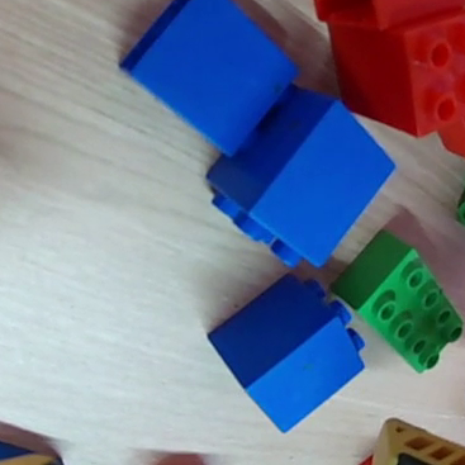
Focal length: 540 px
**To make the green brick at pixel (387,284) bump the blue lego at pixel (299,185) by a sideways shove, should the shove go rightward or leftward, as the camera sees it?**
Leftward

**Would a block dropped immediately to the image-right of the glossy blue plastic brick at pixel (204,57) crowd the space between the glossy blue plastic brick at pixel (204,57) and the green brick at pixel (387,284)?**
Yes

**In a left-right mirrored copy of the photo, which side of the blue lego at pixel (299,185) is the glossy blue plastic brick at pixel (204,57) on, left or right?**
Right

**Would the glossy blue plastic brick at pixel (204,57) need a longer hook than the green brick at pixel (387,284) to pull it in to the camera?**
No

